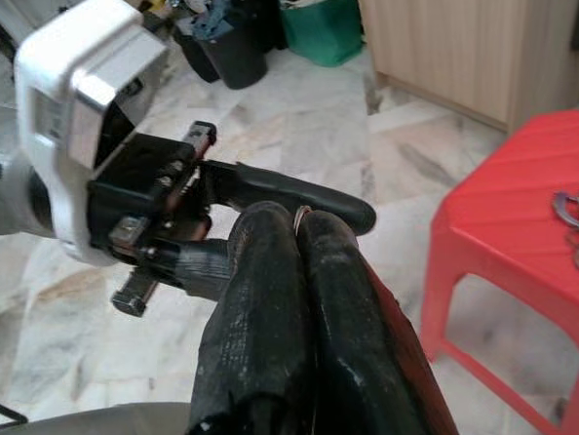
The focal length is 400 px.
Question: If you measured from the camera, how much farther would pixel (527, 329) be than pixel (437, 320)? (in mm)
Answer: About 124 mm.

Question: Range to pixel (469, 91)? (in mm)
Answer: About 1012 mm.

Question: How far from pixel (469, 91) is pixel (446, 291)? (in mm)
Answer: About 671 mm.

